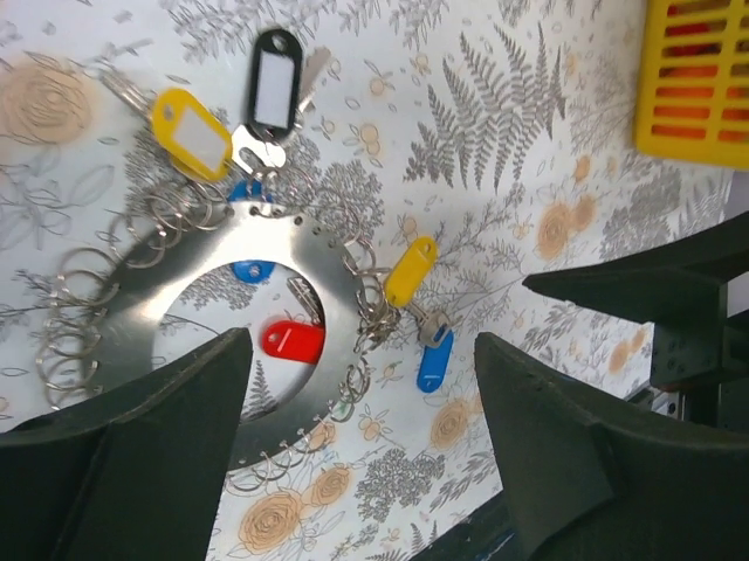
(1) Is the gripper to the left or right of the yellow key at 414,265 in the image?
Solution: Left
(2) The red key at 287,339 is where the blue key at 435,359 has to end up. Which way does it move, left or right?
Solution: Left
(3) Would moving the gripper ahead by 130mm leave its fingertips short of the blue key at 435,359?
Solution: No
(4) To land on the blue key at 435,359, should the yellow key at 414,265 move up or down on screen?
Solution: Down
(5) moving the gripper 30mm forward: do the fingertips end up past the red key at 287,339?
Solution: No
